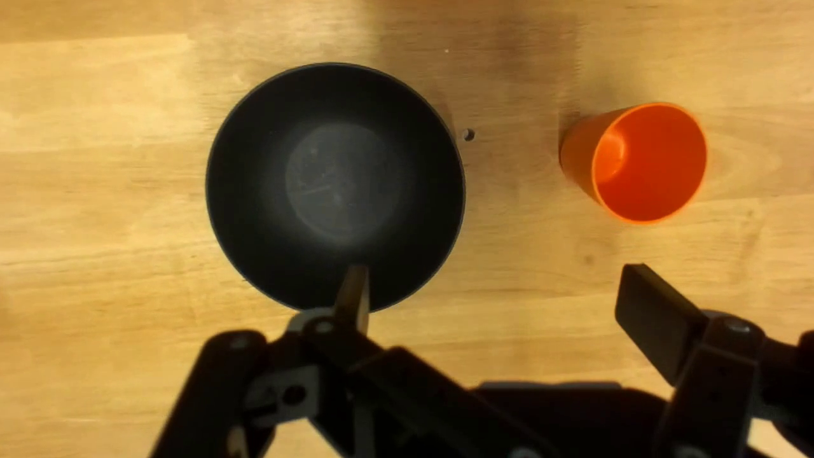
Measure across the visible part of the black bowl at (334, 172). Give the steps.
Actual span ≈ 17.4 cm
Edge pixels: (206, 184), (463, 189)
Span in the image = sqrt((463 - 206)^2 + (189 - 184)^2) = 257 px
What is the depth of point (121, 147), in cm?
36.3
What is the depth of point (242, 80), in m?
0.354
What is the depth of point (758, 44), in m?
0.366
